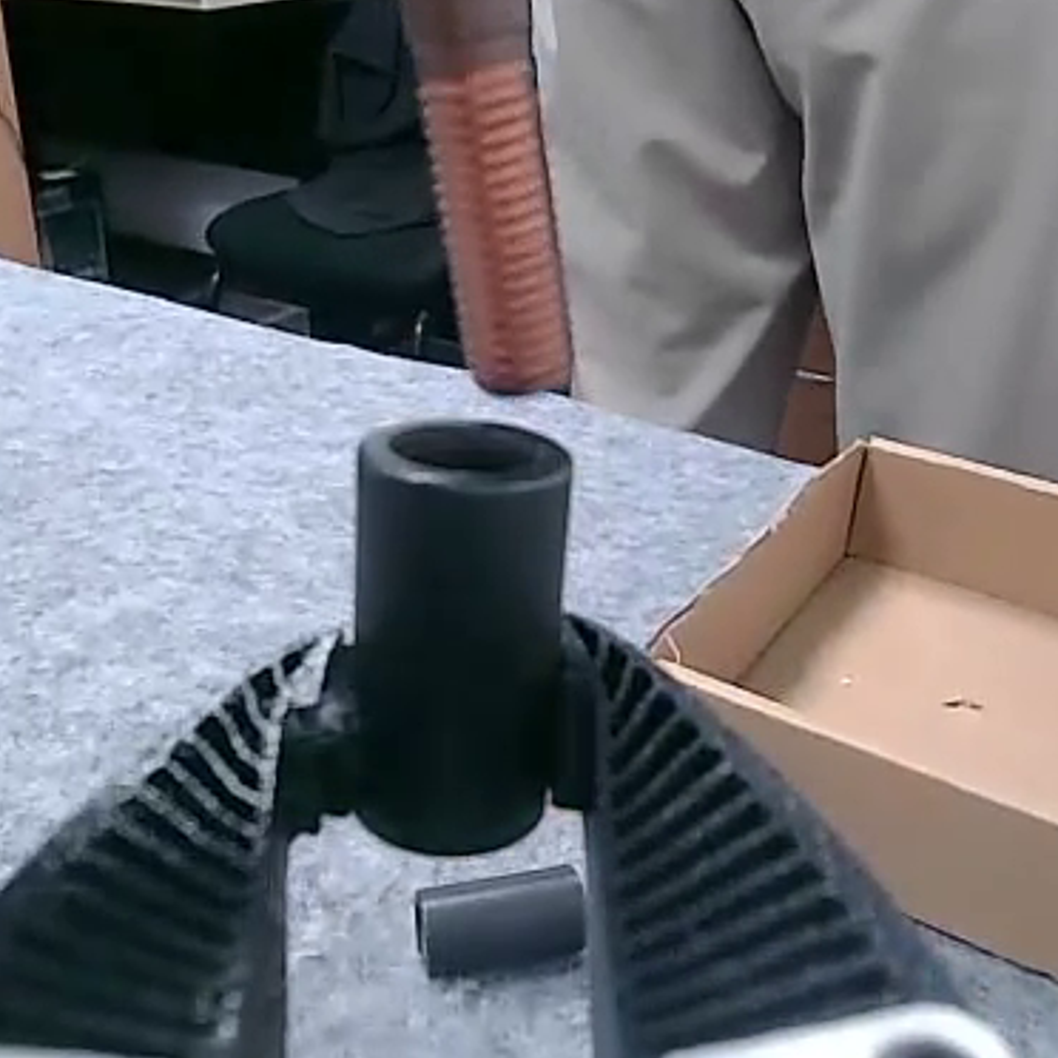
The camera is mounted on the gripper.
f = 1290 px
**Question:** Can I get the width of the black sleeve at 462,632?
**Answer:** Approx. 20 mm

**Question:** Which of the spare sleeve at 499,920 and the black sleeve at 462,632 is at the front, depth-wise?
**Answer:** The black sleeve

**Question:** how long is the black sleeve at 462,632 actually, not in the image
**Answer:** Approx. 42 mm

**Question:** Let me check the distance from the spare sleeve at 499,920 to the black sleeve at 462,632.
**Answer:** Approx. 158 mm

